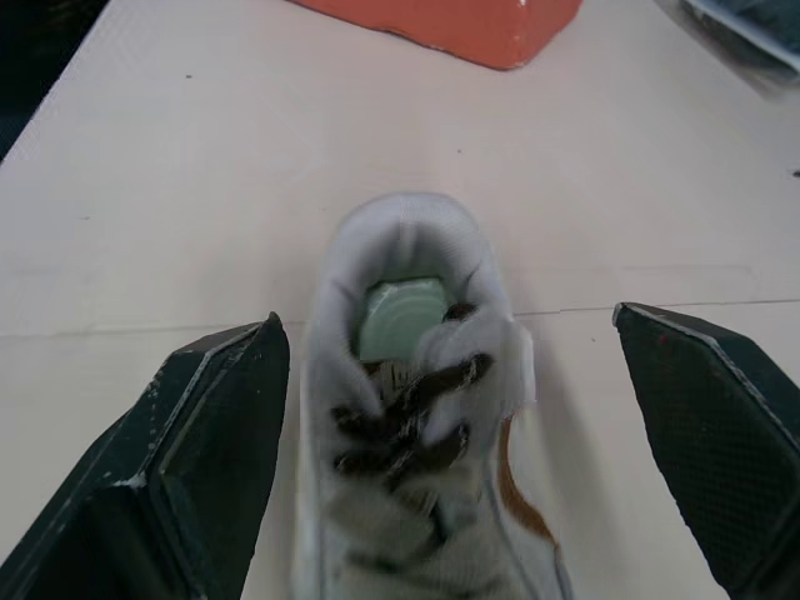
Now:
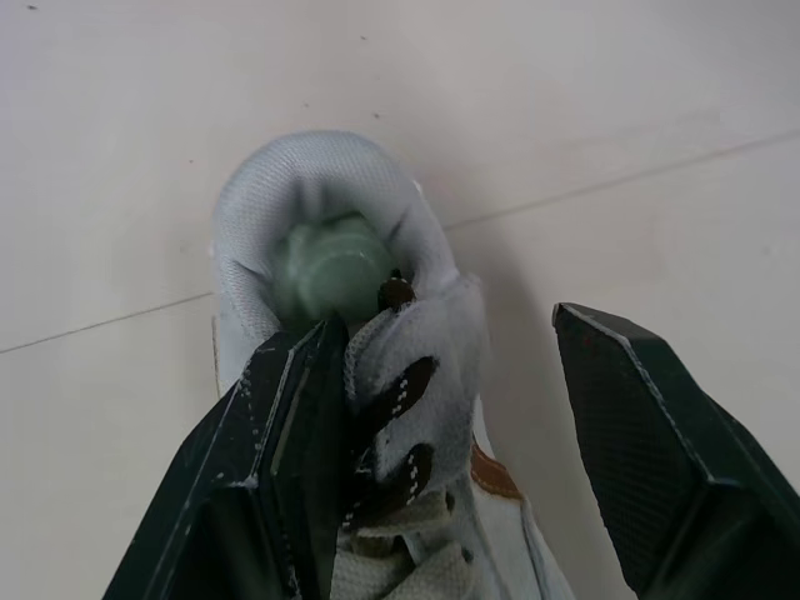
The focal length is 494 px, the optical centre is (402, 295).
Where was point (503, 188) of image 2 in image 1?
[572, 300]
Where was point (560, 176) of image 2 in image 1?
[624, 301]
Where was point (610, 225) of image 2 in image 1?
hidden
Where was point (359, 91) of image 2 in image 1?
[455, 199]
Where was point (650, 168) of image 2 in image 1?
[704, 309]
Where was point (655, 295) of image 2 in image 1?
hidden
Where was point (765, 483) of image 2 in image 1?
on the gripper
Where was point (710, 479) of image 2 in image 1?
on the gripper
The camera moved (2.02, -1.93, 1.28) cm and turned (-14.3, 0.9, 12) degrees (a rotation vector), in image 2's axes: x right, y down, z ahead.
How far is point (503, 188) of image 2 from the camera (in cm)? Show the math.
Same point in image 1: (572, 300)
Lens distortion: small
Without the rotation = (572, 300) rotated by (14.3, -0.9, -12) degrees = (554, 139)
Disparity in x = 554 - 503 = 51 px
Pixels from centre = 554 - 402 = 152 px
Depth = (focal length * move right - pixels from centre * move ahead) / disparity = (494 * 2.02 - 152 * 1.28) / 51 = (997.88 - 194.56) / 51 = 803.32 / 51 = 15.8 cm
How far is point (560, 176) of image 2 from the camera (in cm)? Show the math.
Same point in image 1: (624, 301)
Lens distortion: small
Without the rotation = (624, 301) rotated by (14.3, -0.9, -12) degrees = (607, 129)
Disparity in x = 607 - 560 = 47 px
Pixels from centre = 607 - 402 = 205 px
Depth = (focal length * move right - pixels from centre * move ahead) / disparity = (494 * 2.02 - 205 * 1.28) / 47 = (997.88 - 262.4) / 47 = 735.48 / 47 = 15.6 cm
